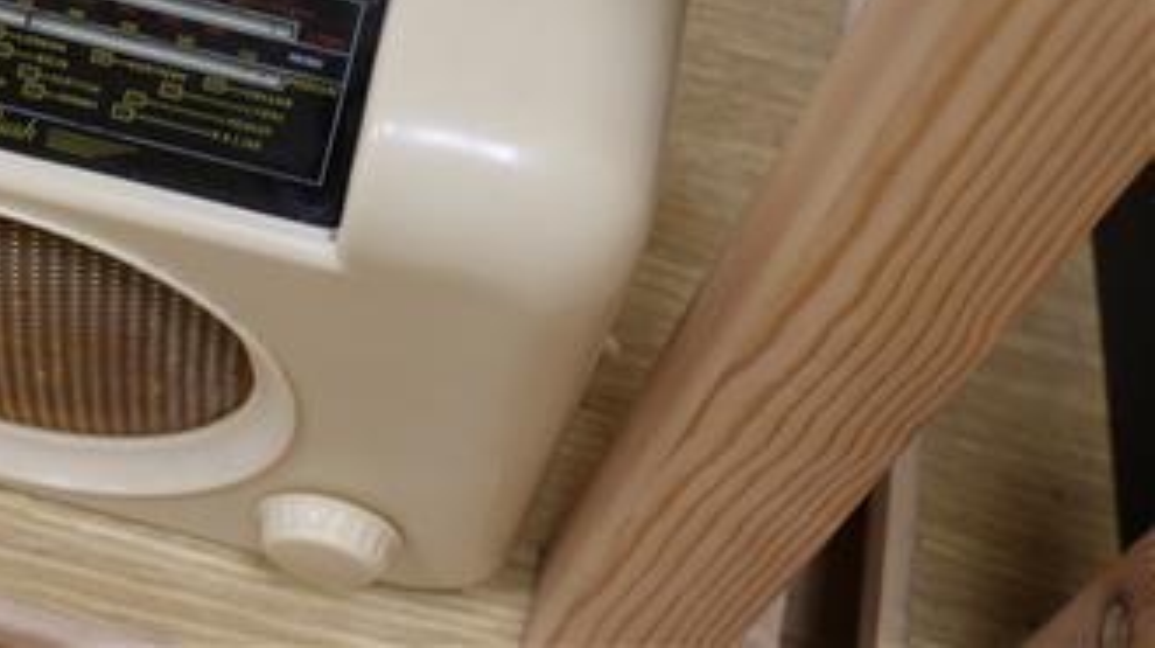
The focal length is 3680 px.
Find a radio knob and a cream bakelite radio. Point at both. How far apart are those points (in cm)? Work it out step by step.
Radio knob: pixel (327, 541), depth ~ 103.3 cm
Cream bakelite radio: pixel (82, 1), depth ~ 91.6 cm
Offset across the image ~ 16.5 cm
Depth offset = 103.3 - 91.6 = 11.7 cm
Total distance = sqrt(offset across the image**2 + depth offset**2) = sqrt(16.5**2 + 11.7**2) = 20.2 cm
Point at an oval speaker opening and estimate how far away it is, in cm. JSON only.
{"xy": [5, 316], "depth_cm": 100.3}
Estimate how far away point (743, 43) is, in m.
1.221
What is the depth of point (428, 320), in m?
0.926
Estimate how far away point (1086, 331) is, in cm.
119.2
